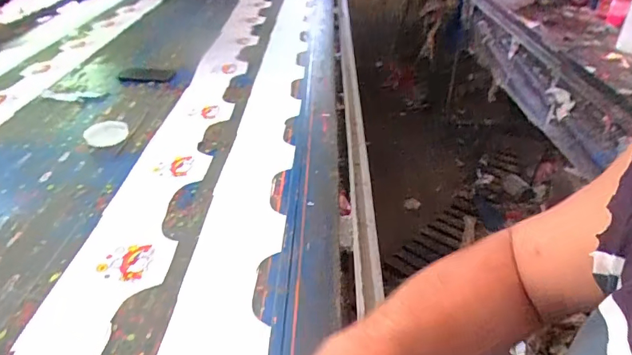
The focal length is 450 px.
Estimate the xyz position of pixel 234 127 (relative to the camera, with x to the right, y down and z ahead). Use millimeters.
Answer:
(-189, -117, 1054)

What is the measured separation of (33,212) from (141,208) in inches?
7.39

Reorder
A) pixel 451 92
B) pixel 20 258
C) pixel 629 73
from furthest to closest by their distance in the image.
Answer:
pixel 451 92 > pixel 629 73 > pixel 20 258

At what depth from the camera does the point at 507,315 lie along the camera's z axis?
39.2 centimetres

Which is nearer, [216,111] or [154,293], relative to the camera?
[154,293]

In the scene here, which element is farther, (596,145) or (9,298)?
(596,145)

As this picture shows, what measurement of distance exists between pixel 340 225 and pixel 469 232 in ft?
4.811

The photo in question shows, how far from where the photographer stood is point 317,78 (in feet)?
4.137

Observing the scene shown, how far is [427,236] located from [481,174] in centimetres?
52.7

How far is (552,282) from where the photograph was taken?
382 mm

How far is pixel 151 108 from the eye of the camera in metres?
1.151

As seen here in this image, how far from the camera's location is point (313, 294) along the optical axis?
2.100 ft

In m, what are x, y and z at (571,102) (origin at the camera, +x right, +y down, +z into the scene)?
(0.705, -0.206, 1.251)

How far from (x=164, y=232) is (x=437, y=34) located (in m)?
2.430

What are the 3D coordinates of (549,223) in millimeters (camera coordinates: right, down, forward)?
(209, 41, 406)

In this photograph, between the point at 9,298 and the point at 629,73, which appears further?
the point at 629,73

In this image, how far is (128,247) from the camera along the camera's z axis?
71.5 cm

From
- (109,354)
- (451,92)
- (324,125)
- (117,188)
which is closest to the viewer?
(109,354)

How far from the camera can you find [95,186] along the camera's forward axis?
0.860 m

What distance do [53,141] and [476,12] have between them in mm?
1704

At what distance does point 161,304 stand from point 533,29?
1503 millimetres

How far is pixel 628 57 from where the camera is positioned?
1262 mm

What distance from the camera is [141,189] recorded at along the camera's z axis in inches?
33.84
